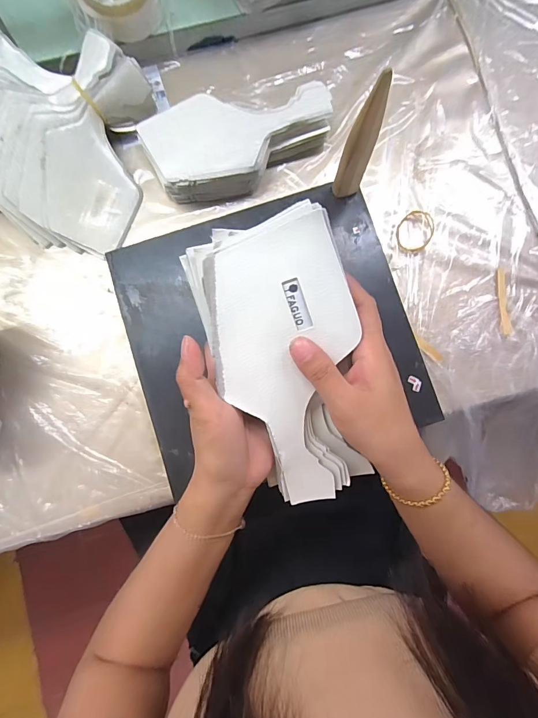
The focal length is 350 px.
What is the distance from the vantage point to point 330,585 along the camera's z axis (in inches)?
14.06

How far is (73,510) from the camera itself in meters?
0.381

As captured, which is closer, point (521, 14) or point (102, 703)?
point (102, 703)

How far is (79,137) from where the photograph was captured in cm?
38.2

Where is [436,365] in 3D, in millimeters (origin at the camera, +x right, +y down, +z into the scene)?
(195, 8, 403)

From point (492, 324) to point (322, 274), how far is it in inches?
11.64

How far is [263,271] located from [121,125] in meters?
0.343

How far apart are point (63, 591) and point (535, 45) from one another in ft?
5.178

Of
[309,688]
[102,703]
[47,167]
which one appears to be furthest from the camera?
[47,167]

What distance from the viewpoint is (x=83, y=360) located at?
402mm

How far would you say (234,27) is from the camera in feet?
1.423

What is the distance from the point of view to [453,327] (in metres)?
0.408

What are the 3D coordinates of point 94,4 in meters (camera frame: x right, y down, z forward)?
(-0.187, -0.380, 0.371)

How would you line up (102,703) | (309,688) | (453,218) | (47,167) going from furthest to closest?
(453,218) > (47,167) > (102,703) > (309,688)

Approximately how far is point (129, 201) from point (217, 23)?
250 mm

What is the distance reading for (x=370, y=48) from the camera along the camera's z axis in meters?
0.442

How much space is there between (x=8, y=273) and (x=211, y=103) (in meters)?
0.307

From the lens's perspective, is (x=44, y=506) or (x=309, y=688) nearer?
(x=309, y=688)

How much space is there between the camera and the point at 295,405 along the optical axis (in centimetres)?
25.7

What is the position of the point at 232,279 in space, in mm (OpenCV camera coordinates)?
(-24, -52, 228)

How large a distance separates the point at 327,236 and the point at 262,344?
8.3 cm

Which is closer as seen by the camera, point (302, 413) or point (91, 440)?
point (302, 413)

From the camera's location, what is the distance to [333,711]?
192 mm
